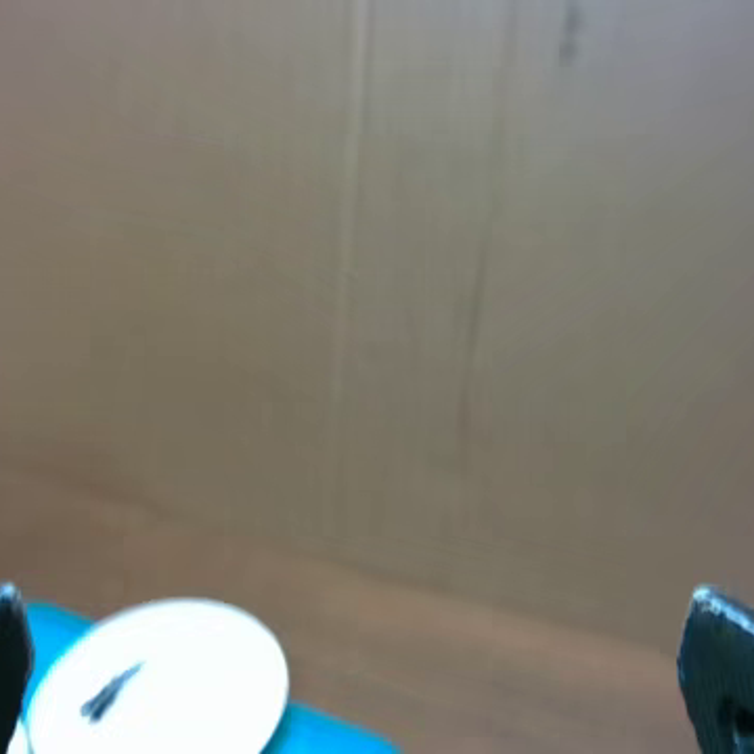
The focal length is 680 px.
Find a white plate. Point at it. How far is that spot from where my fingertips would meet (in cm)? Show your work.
Where the fingertips would meet: pixel (350, 624), depth ~ 9.5 cm
White plate: pixel (181, 671), depth ~ 55.3 cm
Ahead = object depth - fingertip depth = 55.3 - 9.5 = 45.8 cm
Right of the fingertips ~ -13.9 cm
Down from the fingertips ~ 20.8 cm
Straight-line distance = sqrt(ahead**2 + right**2 + down**2) = sqrt(45.8**2 + (-13.9)**2 + 20.8**2) = 52.2 cm
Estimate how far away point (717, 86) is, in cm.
51.2
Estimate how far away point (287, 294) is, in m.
0.705
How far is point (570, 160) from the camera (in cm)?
56.6
